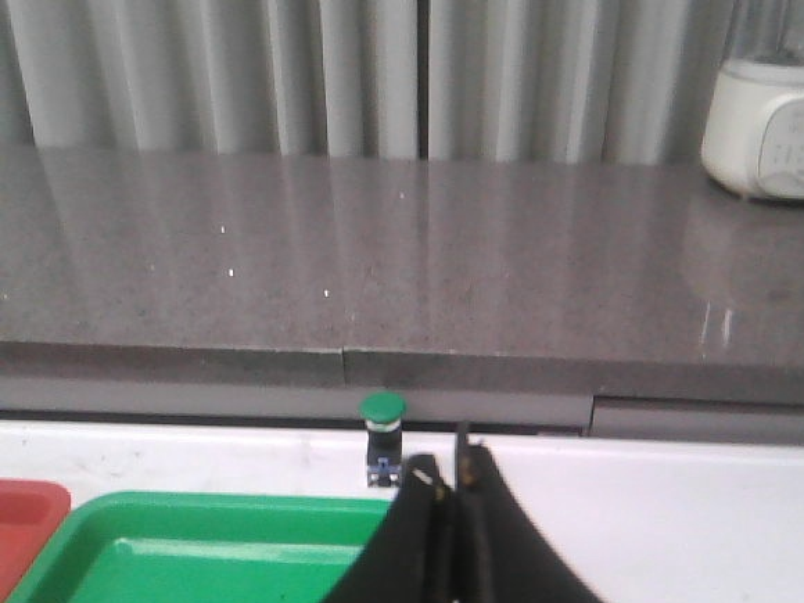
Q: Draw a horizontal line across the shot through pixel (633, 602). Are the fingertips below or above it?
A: In the shot, the fingertips are above pixel (633, 602).
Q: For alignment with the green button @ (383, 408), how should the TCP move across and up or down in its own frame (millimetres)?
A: Go 52 mm to the left and 196 mm down.
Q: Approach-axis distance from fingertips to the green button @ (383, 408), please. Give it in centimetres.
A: 40.1 cm from the fingertips.
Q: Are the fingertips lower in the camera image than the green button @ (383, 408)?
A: Yes.
